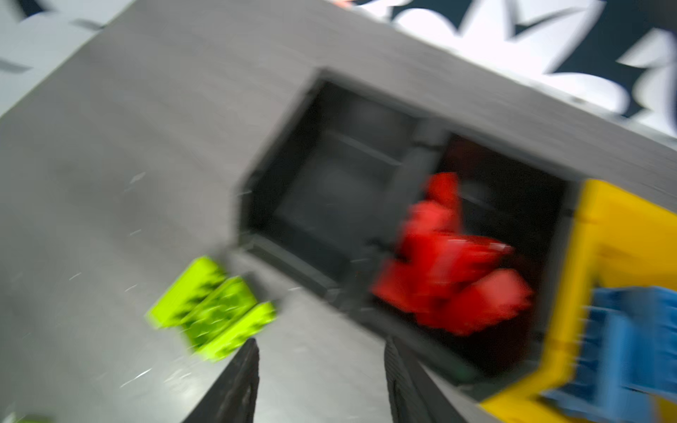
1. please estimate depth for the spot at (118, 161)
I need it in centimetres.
It's 31.0 centimetres away.
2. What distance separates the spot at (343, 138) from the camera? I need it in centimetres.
Estimated at 29.2 centimetres.
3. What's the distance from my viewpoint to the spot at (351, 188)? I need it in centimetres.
The camera is 27.3 centimetres from the spot at (351, 188).
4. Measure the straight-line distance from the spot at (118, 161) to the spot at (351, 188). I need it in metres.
About 0.305 metres, straight-line.
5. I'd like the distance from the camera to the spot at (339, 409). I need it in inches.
8.3 inches from the camera.
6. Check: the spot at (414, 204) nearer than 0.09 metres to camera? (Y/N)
N.
